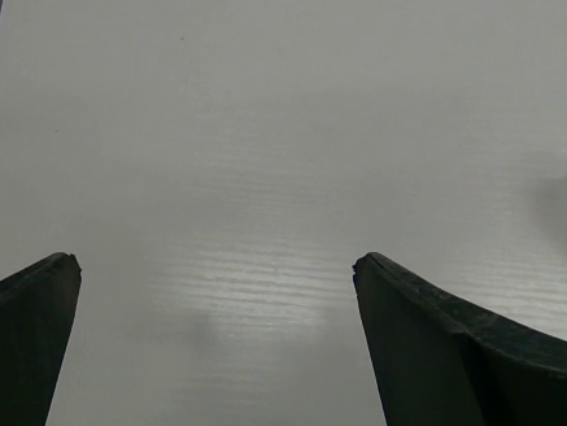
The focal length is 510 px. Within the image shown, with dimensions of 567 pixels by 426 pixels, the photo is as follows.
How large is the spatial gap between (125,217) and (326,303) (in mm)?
112

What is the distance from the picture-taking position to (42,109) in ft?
0.910

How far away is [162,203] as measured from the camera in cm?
26.3

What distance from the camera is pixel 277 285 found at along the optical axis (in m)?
0.252

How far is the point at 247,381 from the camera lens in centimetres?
24.0

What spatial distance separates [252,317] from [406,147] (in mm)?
117

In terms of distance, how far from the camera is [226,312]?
249mm

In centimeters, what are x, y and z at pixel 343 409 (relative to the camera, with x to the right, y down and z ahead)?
(2.7, 9.0, 23.6)

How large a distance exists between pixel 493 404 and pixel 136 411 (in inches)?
7.95

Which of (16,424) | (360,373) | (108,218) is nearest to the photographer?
(16,424)

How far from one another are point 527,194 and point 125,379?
0.217 m

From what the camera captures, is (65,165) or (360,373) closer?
(360,373)

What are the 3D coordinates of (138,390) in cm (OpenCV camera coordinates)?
(-7.0, 8.6, 24.0)

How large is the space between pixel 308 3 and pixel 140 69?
10.3 cm

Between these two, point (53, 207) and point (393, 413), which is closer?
point (393, 413)

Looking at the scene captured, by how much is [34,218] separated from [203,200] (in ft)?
0.304

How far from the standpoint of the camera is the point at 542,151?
0.265 metres

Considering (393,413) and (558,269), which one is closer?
(393,413)

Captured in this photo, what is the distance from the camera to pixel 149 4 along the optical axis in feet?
0.958

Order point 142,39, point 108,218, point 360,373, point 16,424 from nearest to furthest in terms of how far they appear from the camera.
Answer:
1. point 16,424
2. point 360,373
3. point 108,218
4. point 142,39

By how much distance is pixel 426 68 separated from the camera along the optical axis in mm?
278

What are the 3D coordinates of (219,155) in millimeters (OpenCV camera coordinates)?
(-34, -31, 269)

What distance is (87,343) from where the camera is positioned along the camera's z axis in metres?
0.246
